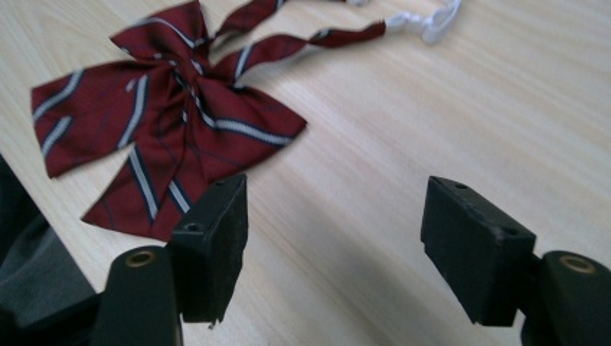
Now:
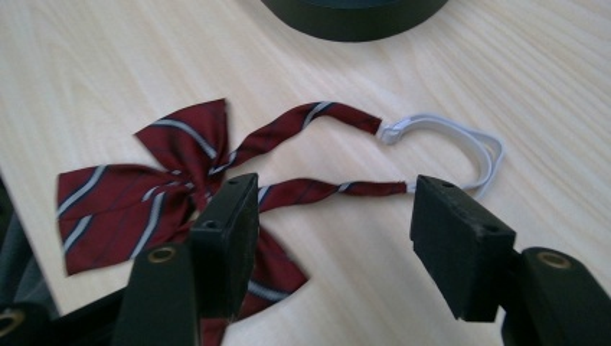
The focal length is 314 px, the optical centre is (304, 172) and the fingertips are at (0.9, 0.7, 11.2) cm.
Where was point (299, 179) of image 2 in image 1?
[278, 36]
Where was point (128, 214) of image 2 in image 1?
[112, 108]
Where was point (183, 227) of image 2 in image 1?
[172, 102]
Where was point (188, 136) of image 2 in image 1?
[165, 26]
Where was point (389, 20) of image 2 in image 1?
out of view
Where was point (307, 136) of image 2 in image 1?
[283, 14]
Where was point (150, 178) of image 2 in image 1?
[131, 71]
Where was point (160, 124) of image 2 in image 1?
[136, 25]
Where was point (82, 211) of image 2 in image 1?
[61, 114]
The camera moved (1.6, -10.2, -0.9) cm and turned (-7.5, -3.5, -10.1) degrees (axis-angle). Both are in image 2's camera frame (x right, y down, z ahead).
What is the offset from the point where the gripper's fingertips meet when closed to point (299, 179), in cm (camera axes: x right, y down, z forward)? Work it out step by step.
In image 1: (278, 36)
Lens distortion: small
Corrected for the turn = (278, 36) rotated by (7.5, 3.5, 10.1) degrees = (326, -17)
Disparity in y = -17 - 179 = -196 px
Pixels from centre = -17 - 172 = -189 px
Depth = (focal length × move down - pixels from centre × move ahead) / disparity = (314 × (-10.2) - (-189) × (-0.9)) / (-196) = (-3202.8 - 170.1) / (-196) = -3372.9 / (-196) = 17.2 cm
Right of the camera = (x - centre x) × depth / focal length = (299 - 304) × 17.2 / 314 = -0.3 cm
Down from the camera = (y - centre y) × depth / focal length = (179 - 172) × 17.2 / 314 = 0.4 cm
From the fingertips = (right, down, depth) - fingertips = (-0.3, 0.4, 17.2) - (0.9, 0.7, 11.2) = (-1.2, -0.3, 6.0) cm
Would closing now pinch that exact spot? no
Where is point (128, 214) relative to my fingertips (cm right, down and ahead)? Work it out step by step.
In image 1: (112, 108)
Lens distortion: small
Corrected for the turn = (112, 108) rotated by (7.5, 3.5, 10.1) degrees = (148, 35)
Disparity in y = 35 - 214 = -179 px
Pixels from centre = 35 - 172 = -137 px
Depth = (focal length × move down - pixels from centre × move ahead) / disparity = (314 × (-10.2) - (-137) × (-0.9)) / (-179) = (-3202.8 - 123.3) / (-179) = -3326.1 / (-179) = 18.6 cm
Right of the camera = (x - centre x) × depth / focal length = (128 - 304) × 18.6 / 314 = -10.4 cm
Down from the camera = (y - centre y) × depth / focal length = (214 - 172) × 18.6 / 314 = 2.5 cm
From the fingertips = (right, down, depth) - fingertips = (-10.4, 2.5, 18.6) - (0.9, 0.7, 11.2) = (-11.3, 1.8, 7.4) cm
Would closing now pinch that exact spot? no
